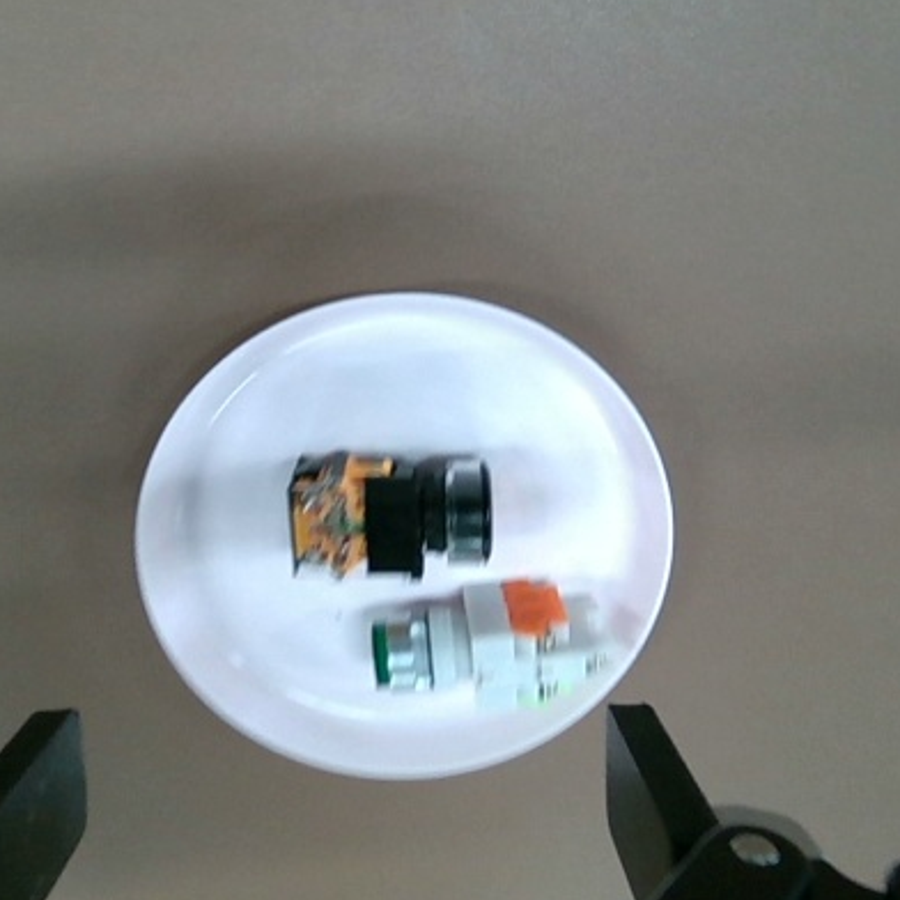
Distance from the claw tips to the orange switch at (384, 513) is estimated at 129 millimetres.
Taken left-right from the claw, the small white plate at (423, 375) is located 20 millimetres right.
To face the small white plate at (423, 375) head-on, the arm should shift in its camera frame up.
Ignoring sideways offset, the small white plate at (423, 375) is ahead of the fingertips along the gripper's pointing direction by 147 millimetres.
